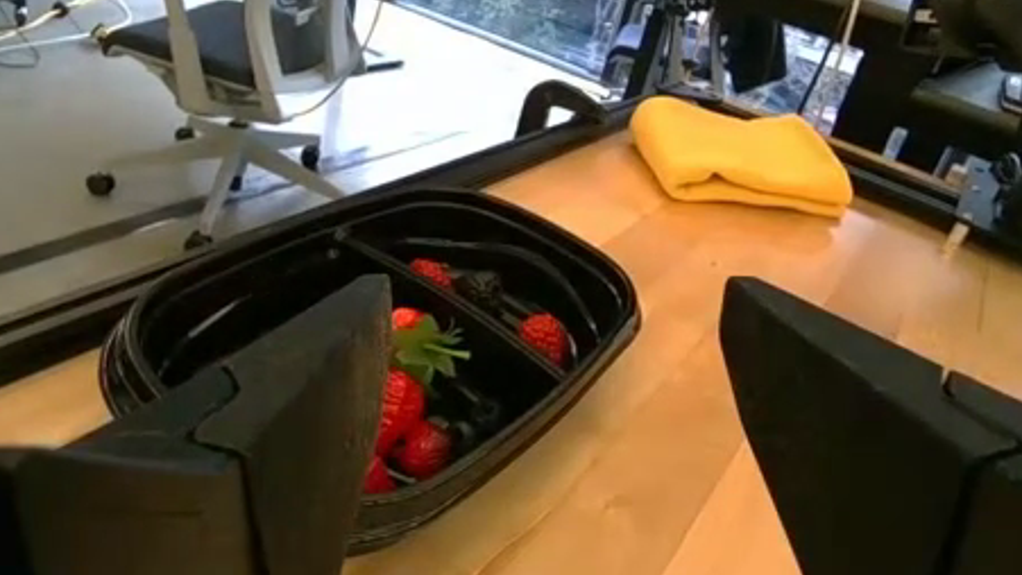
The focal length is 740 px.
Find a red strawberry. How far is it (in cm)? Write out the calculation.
Pixel: (424, 451)
Edge pixels: (404, 471), (442, 433)
Size in pixels = sqrt((442 - 404)^2 + (471 - 433)^2) = 54 px
Real size ≈ 2.0 cm
Depth = focal length * real size / size in pixels = 740 * 2.0 / 54 = 27.4 cm
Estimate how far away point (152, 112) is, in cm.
259.8
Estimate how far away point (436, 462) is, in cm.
27.5
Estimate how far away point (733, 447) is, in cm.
35.0
